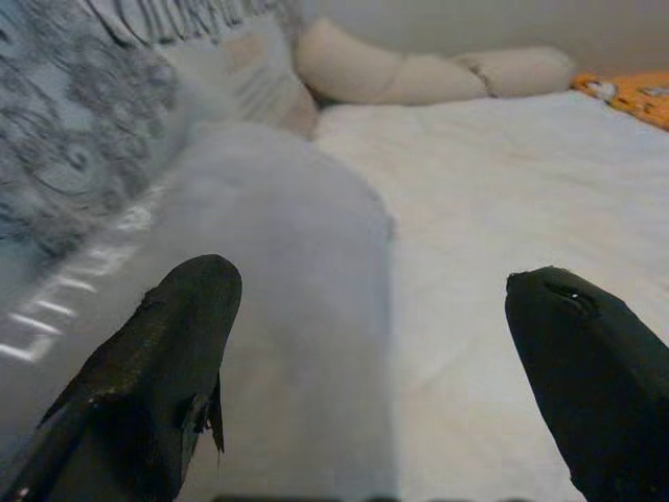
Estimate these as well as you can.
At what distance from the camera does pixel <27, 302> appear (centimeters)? 20.2 cm or so.
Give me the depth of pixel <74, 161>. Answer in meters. Close to 0.296 m.
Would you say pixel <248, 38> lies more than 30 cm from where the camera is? Yep.
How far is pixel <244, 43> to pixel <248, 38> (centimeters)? Best guess: 2.5 cm.
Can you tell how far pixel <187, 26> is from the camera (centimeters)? Close to 48.4 cm.
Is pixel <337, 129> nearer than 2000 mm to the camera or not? Yep.
